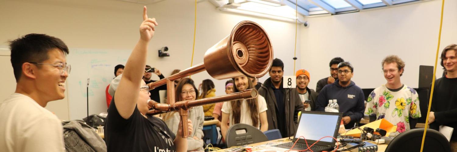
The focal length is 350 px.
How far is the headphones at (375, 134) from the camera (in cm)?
291.6
